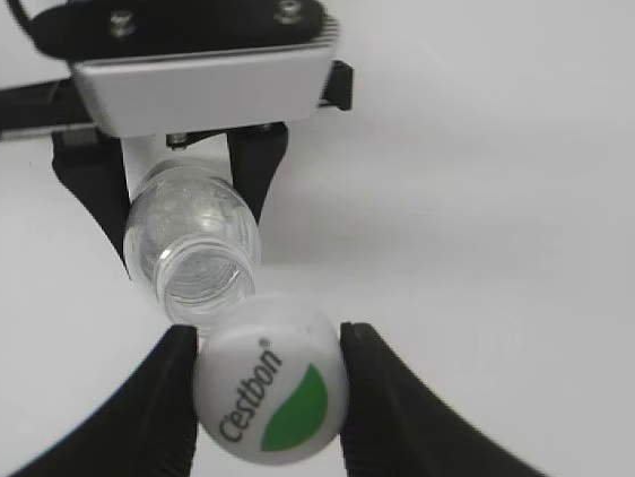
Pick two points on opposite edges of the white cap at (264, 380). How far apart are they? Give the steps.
Actual size: about 2.9 cm
Opposite edges: (195, 376), (347, 385)
Size in the image = sqrt((347 - 195)^2 + (385 - 376)^2) = 152 px
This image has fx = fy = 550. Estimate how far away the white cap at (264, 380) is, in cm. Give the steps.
Distance = focal length * actual size / size in the image = 550 * 2.9 / 152 = 10.5 cm
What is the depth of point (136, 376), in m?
0.09
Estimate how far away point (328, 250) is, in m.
0.35
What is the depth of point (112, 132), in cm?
15.1
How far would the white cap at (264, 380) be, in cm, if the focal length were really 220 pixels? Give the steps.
Distance = focal length * actual size / size in the image = 220 * 2.9 / 152 = 4.2 cm
